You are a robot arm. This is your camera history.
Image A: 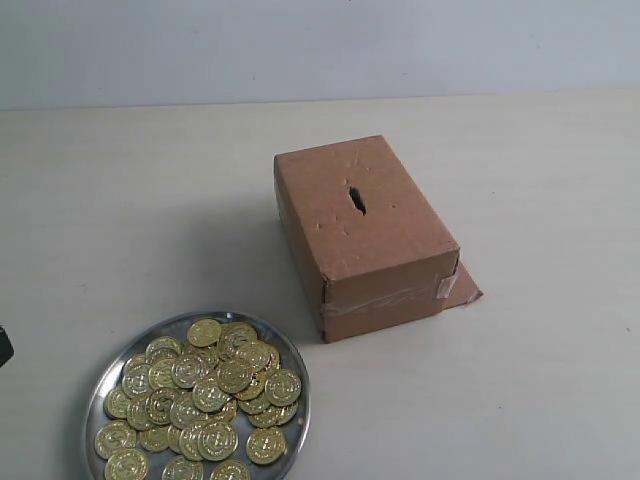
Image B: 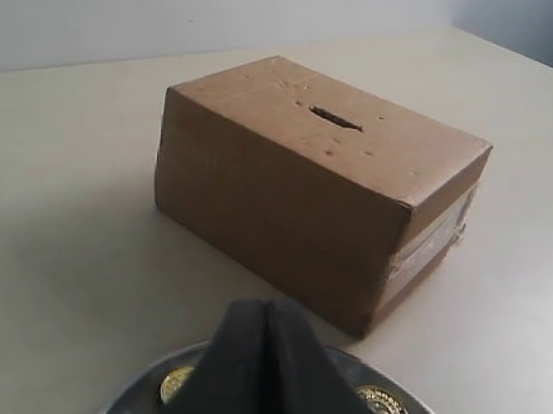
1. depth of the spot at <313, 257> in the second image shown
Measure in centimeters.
40.3 cm.
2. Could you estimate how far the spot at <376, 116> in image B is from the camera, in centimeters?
45.0 cm.
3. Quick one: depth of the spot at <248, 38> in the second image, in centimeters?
84.0 cm.
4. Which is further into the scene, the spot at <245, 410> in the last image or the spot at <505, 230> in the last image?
The spot at <505, 230> in the last image.
